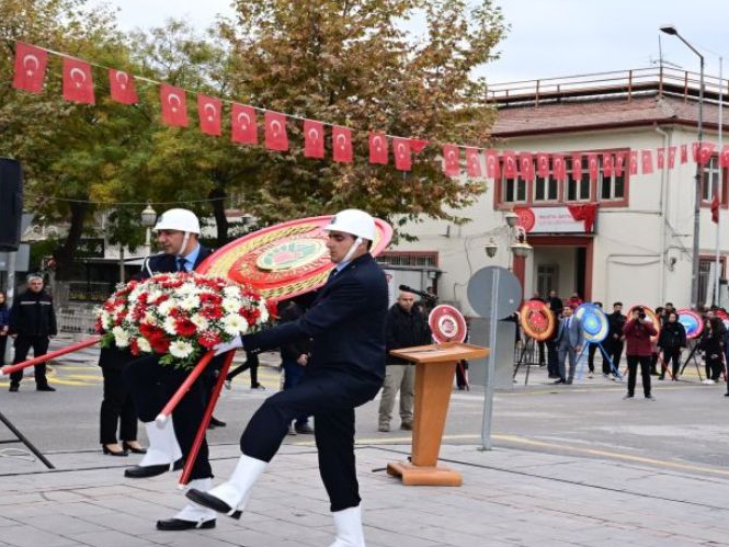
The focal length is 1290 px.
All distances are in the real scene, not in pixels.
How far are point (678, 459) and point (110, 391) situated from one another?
6.25 m

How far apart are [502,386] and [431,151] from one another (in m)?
9.68

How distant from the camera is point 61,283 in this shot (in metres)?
47.8

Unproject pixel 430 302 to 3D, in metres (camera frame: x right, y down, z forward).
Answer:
(1.49, 0.65, 29.27)

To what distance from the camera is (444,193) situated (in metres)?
33.8

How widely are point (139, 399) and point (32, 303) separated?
13.3 meters

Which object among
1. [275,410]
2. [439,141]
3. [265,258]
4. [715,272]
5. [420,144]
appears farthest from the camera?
[715,272]

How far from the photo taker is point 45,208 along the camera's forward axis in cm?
4415

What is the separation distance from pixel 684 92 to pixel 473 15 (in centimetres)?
969

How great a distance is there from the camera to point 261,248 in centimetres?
853

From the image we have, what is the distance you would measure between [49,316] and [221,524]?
13252mm

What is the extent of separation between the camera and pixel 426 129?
32474 millimetres

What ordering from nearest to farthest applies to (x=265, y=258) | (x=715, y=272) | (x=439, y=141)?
1. (x=265, y=258)
2. (x=439, y=141)
3. (x=715, y=272)

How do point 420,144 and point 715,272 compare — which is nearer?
point 420,144

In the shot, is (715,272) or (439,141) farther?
(715,272)

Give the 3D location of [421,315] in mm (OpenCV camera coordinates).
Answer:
(715, 523, 16186)

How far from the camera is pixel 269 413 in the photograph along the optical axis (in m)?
6.98

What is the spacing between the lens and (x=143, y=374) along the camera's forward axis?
25.8 feet

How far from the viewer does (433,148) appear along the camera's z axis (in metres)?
32.1

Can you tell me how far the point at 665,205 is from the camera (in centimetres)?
3842

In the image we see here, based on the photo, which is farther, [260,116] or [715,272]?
[715,272]

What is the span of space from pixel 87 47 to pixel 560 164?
19421mm

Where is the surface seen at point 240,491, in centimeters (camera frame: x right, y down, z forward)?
(-65, 114, 681)
